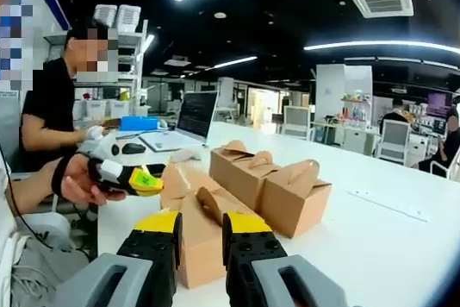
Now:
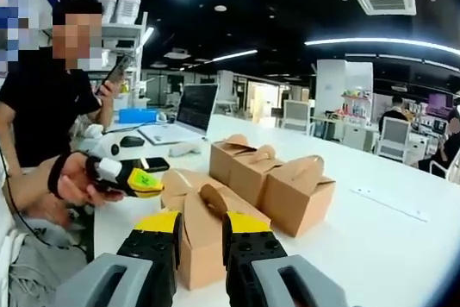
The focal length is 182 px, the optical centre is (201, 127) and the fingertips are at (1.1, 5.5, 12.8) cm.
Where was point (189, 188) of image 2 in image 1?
[188, 190]
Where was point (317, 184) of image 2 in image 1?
[312, 187]
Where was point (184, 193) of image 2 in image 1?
[182, 196]
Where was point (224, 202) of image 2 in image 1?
[217, 205]
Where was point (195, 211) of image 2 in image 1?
[190, 215]
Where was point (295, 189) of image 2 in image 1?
[291, 192]
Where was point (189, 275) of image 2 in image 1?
[187, 274]
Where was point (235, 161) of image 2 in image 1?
[234, 167]
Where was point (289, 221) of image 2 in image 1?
[286, 223]
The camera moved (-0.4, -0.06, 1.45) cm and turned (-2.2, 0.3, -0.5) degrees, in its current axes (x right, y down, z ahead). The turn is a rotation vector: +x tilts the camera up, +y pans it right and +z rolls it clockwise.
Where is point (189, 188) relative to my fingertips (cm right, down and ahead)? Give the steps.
Same point in image 1: (188, 190)
Lens distortion: small
Without the rotation = (188, 190) rotated by (2.2, -0.3, 0.5) degrees = (187, 182)
Shift in y = 182 - 188 = -6 px, too small to triangulate
Estimated depth ~ 23.5 cm
Right of the camera ~ -1.6 cm
Down from the camera ~ 8.2 cm
Offset = (right, down, depth) - fingertips = (-1.6, 8.2, 23.5) - (1.1, 5.5, 12.8) = (-2.7, 2.7, 10.7) cm
Between the fingers? no
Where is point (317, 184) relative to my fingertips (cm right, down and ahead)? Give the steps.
Same point in image 1: (312, 187)
Lens distortion: too large to triangulate
Estimated depth ~ 22.7 cm
Right of the camera ~ 17.7 cm
Down from the camera ~ 8.6 cm
Offset = (right, down, depth) - fingertips = (17.7, 8.6, 22.7) - (1.1, 5.5, 12.8) = (16.6, 3.1, 9.9) cm
Between the fingers? no
